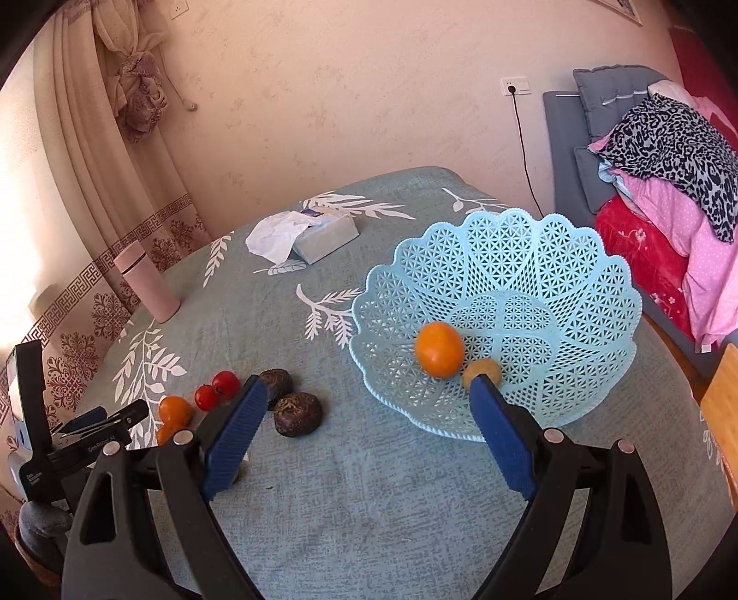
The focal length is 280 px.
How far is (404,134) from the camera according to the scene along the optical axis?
1002mm

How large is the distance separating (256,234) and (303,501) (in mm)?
381

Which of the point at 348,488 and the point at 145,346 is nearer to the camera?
the point at 348,488

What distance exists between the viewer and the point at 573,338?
0.566ft

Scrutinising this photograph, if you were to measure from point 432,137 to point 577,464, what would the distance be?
48.67 inches

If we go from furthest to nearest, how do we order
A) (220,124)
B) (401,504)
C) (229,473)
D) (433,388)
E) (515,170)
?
1. (515,170)
2. (220,124)
3. (433,388)
4. (401,504)
5. (229,473)

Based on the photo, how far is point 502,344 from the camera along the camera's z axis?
20.2 centimetres

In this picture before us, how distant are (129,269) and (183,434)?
18.94 inches

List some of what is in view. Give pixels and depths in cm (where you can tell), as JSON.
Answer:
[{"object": "small tan fruit", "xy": [482, 369]}, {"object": "light blue lattice basket", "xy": [543, 259], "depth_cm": 21.8}]

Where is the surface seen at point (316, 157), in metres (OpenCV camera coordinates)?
(-0.195, -0.576, 1.009)

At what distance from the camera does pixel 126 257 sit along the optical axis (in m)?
0.36

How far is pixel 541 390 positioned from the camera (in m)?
0.16

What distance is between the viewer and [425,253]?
26.3 cm

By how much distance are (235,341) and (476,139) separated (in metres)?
1.24

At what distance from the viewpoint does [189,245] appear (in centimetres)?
102.4

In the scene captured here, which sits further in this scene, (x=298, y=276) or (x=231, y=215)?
(x=231, y=215)

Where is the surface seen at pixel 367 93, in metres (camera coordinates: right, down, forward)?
(0.008, -0.818, 0.885)

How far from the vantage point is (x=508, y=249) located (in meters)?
0.24
